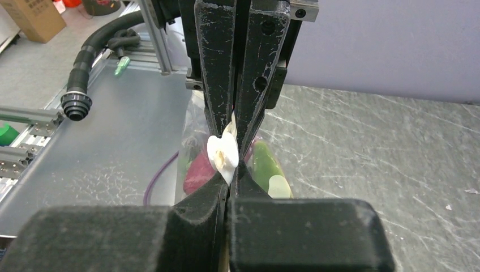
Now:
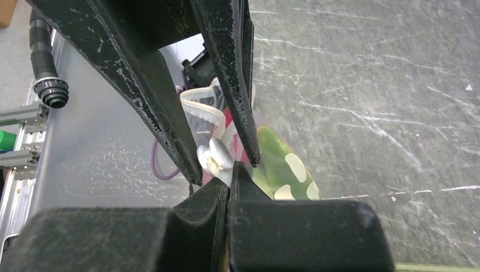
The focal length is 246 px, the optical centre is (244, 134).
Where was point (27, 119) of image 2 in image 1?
[39, 121]
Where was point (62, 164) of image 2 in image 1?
[52, 173]
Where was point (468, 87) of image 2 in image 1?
[449, 206]
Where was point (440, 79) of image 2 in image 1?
[425, 192]
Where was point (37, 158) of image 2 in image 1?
[29, 160]
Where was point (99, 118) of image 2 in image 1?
[108, 141]
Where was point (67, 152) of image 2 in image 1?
[63, 162]
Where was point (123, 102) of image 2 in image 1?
[137, 133]
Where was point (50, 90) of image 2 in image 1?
[74, 103]
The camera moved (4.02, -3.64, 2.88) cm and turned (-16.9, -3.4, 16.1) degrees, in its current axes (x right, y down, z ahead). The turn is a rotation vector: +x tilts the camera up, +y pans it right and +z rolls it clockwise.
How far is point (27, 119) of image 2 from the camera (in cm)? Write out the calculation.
Match in image 1: (39, 121)
Lens distortion: small
Corrected for the turn = (39, 121) rotated by (16.9, 3.4, -16.1) degrees = (52, 104)
Shift in x = 52 - 27 = 25 px
Pixels from centre = 52 - 244 = -192 px
Depth = (focal length * move right - pixels from centre * move ahead) / shift = (246 * 4.02 - (-192) * 2.88) / 25 = (988.92 - (-552.96)) / 25 = 1541.88 / 25 = 61.7 cm
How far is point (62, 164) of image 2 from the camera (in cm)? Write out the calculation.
Match in image 1: (52, 173)
Lens distortion: small
Corrected for the turn = (52, 173) rotated by (16.9, 3.4, -16.1) degrees = (87, 147)
Shift in x = 87 - 62 = 25 px
Pixels from centre = 87 - 244 = -157 px
Depth = (focal length * move right - pixels from centre * move ahead) / shift = (246 * 4.02 - (-157) * 2.88) / 25 = (988.92 - (-452.16)) / 25 = 1441.08 / 25 = 57.6 cm
